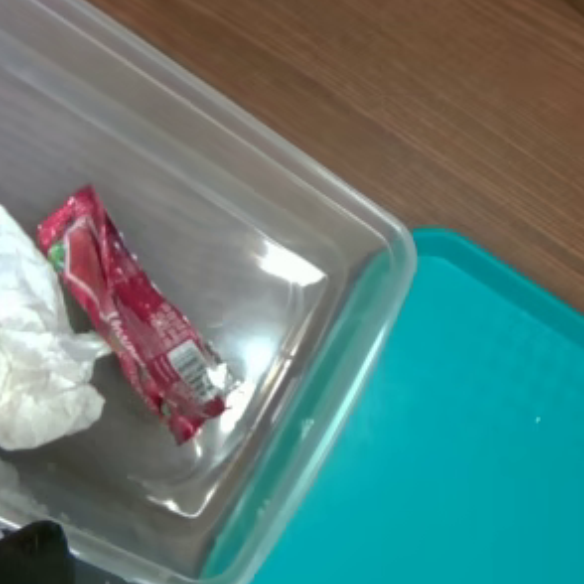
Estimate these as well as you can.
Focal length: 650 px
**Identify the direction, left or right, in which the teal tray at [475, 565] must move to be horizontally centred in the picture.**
left

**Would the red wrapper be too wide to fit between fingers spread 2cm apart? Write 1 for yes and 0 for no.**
1

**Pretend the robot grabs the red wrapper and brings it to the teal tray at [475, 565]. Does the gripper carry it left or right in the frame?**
right

